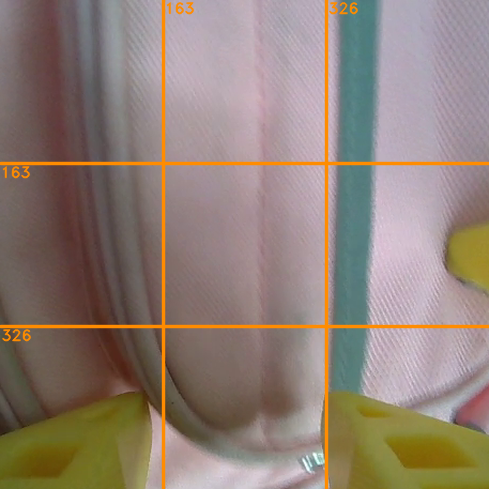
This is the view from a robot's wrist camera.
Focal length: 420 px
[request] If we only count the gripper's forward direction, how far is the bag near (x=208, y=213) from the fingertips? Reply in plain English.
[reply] 1.6 cm ahead.
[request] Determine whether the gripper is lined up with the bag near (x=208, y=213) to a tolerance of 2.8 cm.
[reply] No.
